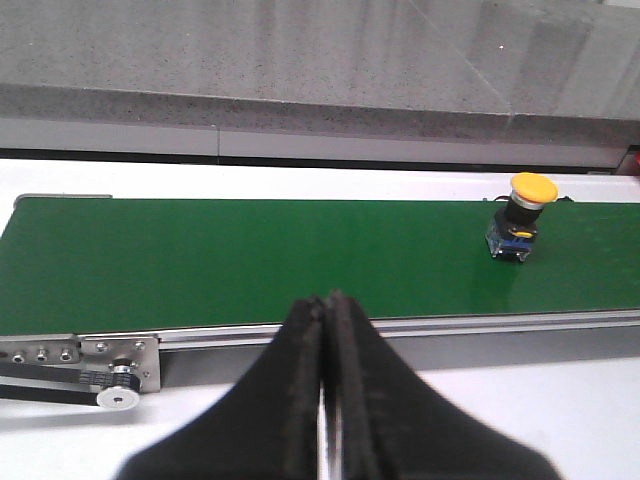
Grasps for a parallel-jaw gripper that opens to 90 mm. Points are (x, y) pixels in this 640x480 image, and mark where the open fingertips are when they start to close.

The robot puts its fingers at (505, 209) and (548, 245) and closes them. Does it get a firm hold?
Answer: No

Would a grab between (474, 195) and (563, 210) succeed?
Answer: Yes

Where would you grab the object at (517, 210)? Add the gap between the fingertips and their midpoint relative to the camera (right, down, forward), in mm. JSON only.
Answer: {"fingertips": [[489, 198], [556, 226]], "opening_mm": 58, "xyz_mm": [173, -5, 425]}

